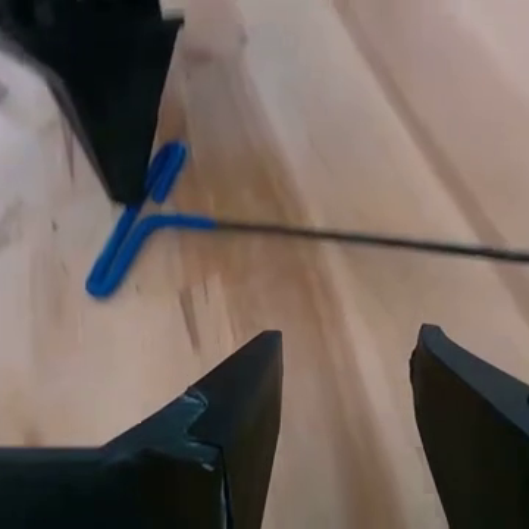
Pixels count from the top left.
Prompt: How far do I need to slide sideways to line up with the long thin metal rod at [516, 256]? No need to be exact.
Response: Right: 2 inches

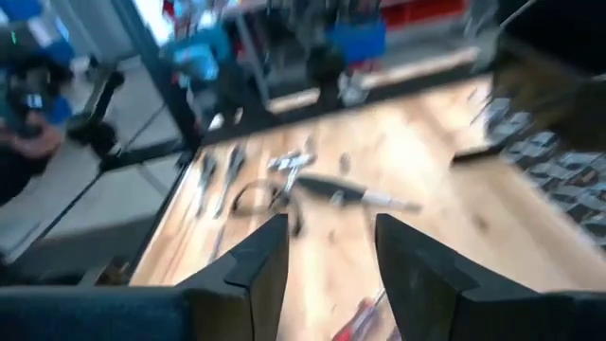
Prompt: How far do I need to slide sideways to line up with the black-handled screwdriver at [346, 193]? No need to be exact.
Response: Right: 2 inches

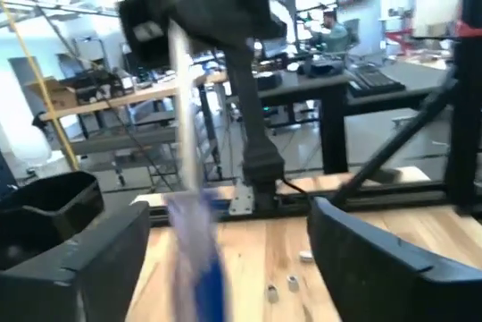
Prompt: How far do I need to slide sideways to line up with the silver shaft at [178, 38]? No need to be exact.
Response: Left: 1 inch

